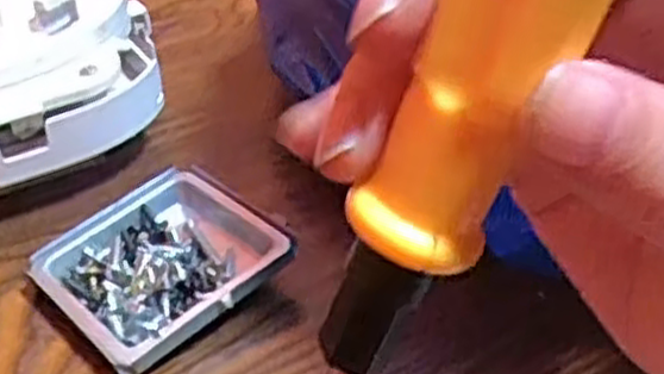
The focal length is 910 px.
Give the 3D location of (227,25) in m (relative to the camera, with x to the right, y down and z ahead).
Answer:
(-0.056, -0.086, 0.483)

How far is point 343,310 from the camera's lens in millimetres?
138

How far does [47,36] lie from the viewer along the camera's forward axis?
35.8 cm

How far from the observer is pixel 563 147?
0.11 m

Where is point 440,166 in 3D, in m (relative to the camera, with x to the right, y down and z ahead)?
(0.014, -0.003, 0.120)

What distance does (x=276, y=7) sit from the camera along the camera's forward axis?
1.240 ft

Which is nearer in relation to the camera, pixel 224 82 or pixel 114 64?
pixel 114 64

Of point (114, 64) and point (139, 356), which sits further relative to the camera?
point (114, 64)

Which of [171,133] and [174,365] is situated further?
[171,133]

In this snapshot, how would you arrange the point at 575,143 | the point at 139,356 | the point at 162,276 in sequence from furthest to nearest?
the point at 162,276 → the point at 139,356 → the point at 575,143

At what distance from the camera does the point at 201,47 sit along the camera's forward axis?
47.2 cm

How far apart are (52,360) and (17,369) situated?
1.1 cm

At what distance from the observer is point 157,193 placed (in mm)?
336

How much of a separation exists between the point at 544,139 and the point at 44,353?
0.728 ft

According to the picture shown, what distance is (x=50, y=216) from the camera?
1.155ft

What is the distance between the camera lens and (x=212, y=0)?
1.667 ft

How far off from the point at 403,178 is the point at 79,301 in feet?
0.67

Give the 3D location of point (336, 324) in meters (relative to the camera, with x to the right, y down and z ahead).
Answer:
(0.001, 0.021, 0.139)

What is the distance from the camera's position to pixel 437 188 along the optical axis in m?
0.12

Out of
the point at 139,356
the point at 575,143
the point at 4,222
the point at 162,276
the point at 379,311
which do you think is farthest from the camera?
the point at 4,222
